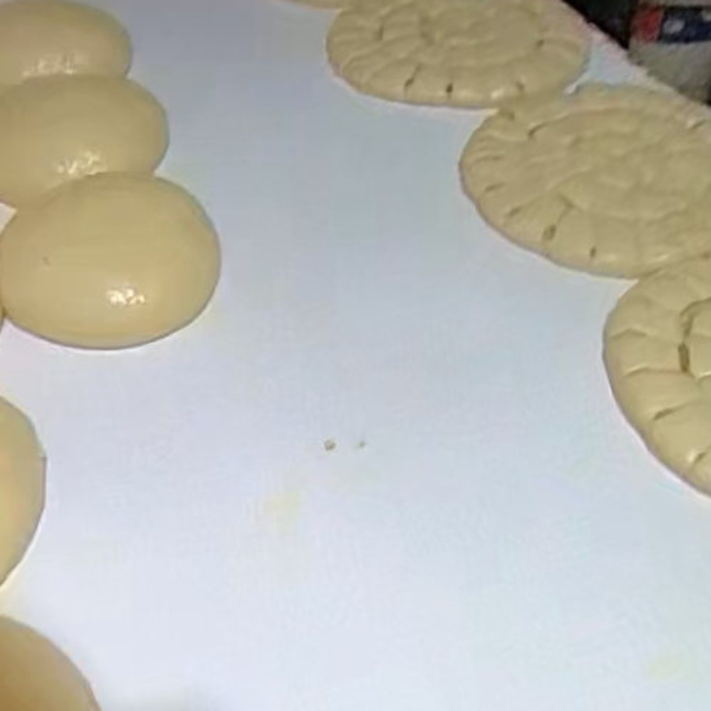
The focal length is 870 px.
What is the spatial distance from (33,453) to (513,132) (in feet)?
1.82

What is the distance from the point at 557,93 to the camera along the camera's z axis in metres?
0.93

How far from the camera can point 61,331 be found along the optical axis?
824 mm

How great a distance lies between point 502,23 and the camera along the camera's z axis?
1.00m

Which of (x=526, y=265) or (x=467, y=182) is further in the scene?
(x=467, y=182)

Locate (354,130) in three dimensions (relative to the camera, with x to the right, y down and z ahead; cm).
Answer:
(-0.1, -26.9, 103.1)

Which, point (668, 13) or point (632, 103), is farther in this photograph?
point (668, 13)

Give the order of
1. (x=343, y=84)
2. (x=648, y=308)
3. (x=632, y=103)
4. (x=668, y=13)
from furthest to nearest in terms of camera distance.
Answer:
1. (x=668, y=13)
2. (x=343, y=84)
3. (x=632, y=103)
4. (x=648, y=308)

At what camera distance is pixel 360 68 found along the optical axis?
99.4cm

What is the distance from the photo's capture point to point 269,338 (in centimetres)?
76.4

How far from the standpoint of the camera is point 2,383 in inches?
28.31

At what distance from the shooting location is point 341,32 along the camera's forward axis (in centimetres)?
102.5

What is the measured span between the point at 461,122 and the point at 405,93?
0.08 m

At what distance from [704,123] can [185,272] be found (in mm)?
546

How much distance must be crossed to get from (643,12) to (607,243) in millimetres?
834

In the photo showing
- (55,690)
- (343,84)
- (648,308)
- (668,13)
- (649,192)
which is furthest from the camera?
(668,13)

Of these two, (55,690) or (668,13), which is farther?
(668,13)

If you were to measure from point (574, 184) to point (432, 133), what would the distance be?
7.17 inches

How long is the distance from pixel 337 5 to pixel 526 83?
0.988ft

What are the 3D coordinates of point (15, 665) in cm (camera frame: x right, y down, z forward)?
(-19.6, 17.9, 50.6)

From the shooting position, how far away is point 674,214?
31.63 inches

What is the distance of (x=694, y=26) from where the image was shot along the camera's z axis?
1537mm

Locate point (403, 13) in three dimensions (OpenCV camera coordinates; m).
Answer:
(0.058, -0.411, 1.032)
